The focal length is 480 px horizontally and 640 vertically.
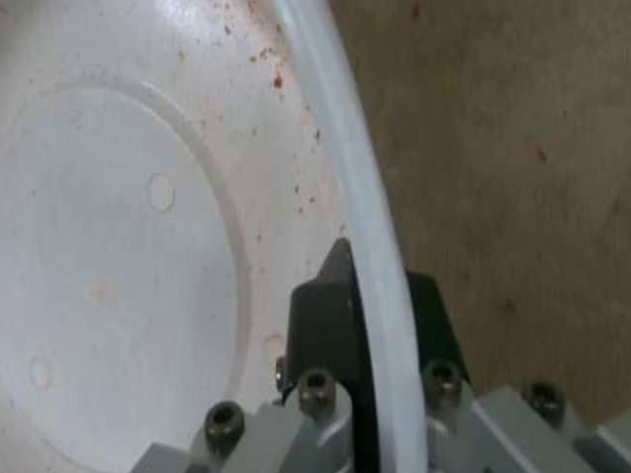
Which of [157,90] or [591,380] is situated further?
[591,380]

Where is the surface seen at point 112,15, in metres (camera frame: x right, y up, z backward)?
(-0.070, 0.058, -0.165)

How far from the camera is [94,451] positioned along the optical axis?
196mm

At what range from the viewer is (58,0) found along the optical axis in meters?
0.166

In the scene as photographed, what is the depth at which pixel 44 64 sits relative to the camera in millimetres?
173

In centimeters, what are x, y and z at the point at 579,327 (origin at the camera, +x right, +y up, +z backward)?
(35.9, -9.3, -64.4)

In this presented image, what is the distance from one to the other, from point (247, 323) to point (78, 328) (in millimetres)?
70

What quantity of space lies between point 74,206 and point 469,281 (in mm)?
583

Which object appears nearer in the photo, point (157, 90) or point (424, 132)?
point (157, 90)

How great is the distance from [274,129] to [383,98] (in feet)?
1.783

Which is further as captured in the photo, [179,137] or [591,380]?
[591,380]

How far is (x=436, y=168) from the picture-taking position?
0.669 metres

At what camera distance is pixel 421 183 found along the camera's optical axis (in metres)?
0.676

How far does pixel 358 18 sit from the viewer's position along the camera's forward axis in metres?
0.678

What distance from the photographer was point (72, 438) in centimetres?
19.7

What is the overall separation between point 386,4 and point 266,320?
572 mm

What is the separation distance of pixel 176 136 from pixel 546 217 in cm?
59.3

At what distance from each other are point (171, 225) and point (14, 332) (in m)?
0.078

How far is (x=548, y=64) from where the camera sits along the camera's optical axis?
2.038ft

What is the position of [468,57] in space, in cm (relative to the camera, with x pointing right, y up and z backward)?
(20.9, 18.4, -64.5)

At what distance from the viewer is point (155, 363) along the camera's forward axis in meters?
0.185
